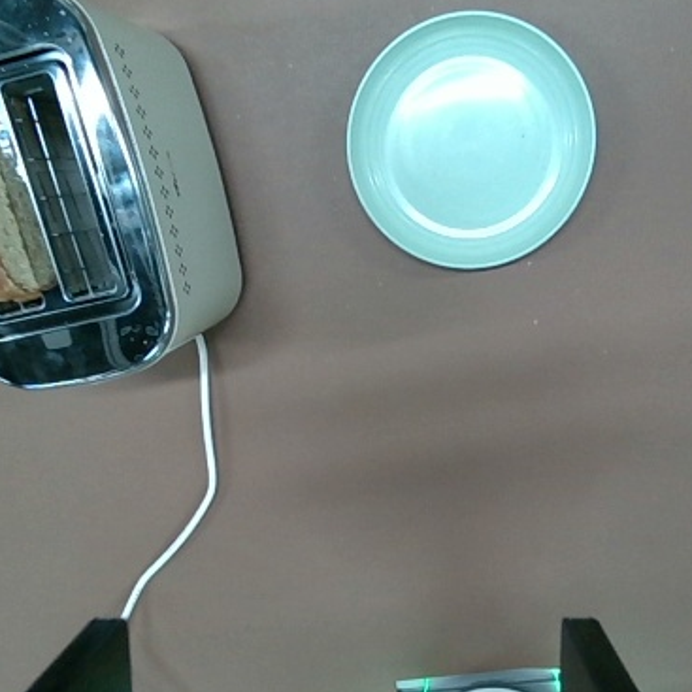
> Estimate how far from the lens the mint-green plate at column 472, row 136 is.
23.5 inches
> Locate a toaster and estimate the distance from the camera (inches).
column 51, row 180, 18.5 inches
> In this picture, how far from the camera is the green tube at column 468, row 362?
not in frame
